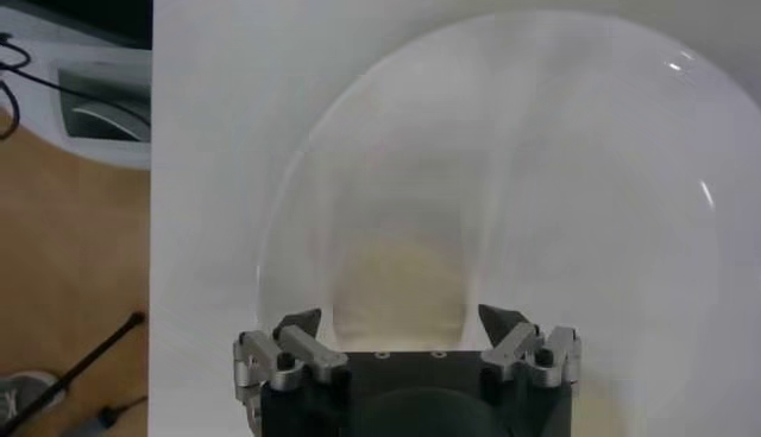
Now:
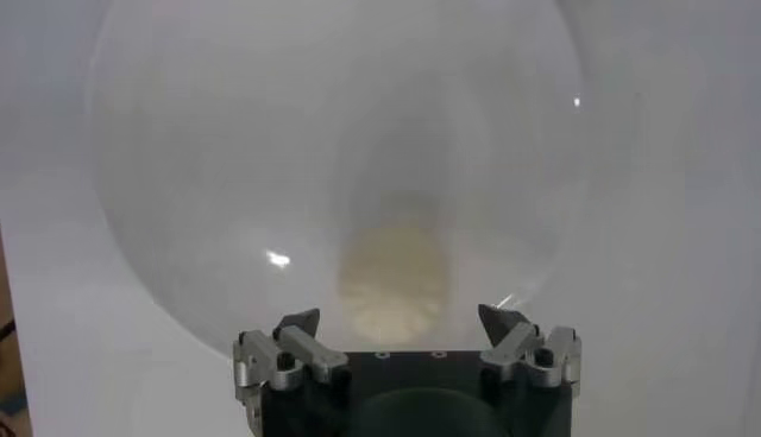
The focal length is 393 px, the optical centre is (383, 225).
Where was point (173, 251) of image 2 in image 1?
hidden
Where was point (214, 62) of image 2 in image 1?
[392, 194]
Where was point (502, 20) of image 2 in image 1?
[712, 163]
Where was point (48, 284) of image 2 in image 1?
[188, 406]
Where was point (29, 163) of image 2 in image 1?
[190, 284]
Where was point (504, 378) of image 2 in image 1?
on the gripper
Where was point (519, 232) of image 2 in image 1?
[708, 391]
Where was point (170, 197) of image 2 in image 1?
[327, 330]
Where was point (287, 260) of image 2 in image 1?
hidden
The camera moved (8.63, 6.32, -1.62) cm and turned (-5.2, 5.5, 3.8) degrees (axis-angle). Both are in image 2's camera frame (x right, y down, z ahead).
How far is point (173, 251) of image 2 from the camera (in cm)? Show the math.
Same point in image 1: hidden, so can't triangulate
Depth: about 26.3 cm
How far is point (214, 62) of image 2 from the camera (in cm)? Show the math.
Same point in image 1: (392, 194)
Lens distortion: small
With the camera's turn undone = (392, 194) rotated by (5.2, -5.5, -3.8) degrees = (351, 158)
Disparity in x = 351 - 214 = 137 px
Pixels from centre = 351 - 383 = -32 px
Depth = (focal length * move right - pixels from centre * move ahead) / disparity = (393 * 8.63 - (-32) * (-1.62)) / 137 = (3391.59 - 51.84) / 137 = 3339.75 / 137 = 24.4 cm
